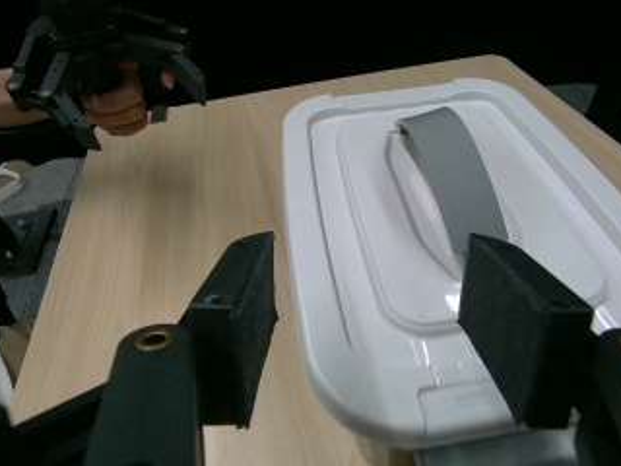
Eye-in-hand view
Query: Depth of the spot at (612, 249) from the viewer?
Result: 0.190 m
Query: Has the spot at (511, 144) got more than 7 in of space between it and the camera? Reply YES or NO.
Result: YES
